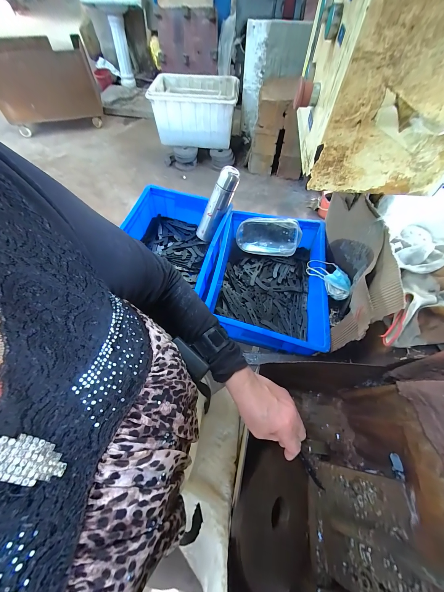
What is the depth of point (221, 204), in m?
0.688
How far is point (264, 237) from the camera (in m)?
0.709
